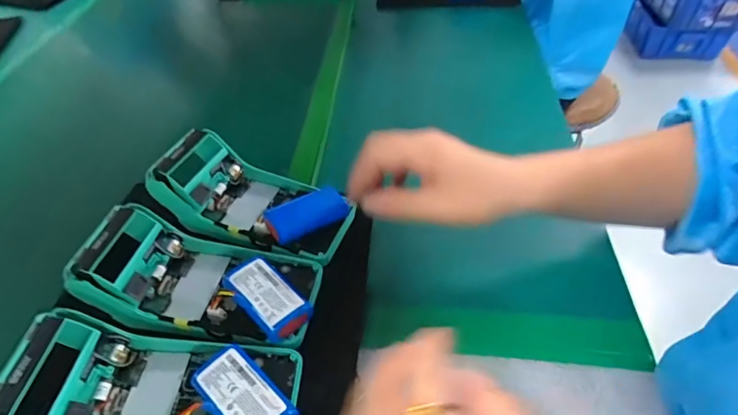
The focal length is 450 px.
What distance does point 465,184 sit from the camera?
0.321 metres

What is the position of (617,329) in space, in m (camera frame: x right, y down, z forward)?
(0.199, 0.098, 0.360)

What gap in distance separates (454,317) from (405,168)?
0.141m

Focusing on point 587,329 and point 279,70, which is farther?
point 279,70

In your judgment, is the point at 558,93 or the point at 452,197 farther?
the point at 558,93

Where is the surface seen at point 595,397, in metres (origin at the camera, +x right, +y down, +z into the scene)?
(0.162, 0.135, 0.320)

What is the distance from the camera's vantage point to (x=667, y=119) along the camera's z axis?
378mm

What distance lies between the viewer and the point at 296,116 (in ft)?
3.488

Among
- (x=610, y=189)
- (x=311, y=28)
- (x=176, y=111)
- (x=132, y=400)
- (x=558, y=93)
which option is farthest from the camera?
(x=176, y=111)

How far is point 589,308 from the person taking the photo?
375 mm

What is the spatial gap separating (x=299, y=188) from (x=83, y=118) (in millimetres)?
728

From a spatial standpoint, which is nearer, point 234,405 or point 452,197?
point 234,405

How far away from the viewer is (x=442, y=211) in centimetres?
32.8

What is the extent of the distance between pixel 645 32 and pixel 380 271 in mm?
2359

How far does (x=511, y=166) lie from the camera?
33.4 cm

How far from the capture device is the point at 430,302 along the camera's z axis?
0.388 meters

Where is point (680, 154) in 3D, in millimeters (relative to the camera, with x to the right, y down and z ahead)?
(242, -41, 349)

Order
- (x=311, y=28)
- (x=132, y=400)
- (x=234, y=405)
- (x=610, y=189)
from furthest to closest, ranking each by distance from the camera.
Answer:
1. (x=311, y=28)
2. (x=610, y=189)
3. (x=132, y=400)
4. (x=234, y=405)

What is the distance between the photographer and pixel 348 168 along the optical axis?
3.753 feet

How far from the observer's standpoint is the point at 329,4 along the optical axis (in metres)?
0.775

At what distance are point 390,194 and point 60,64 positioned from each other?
83.5 centimetres

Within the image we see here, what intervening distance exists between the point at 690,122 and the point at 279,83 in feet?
2.626

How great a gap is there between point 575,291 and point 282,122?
2.763 ft
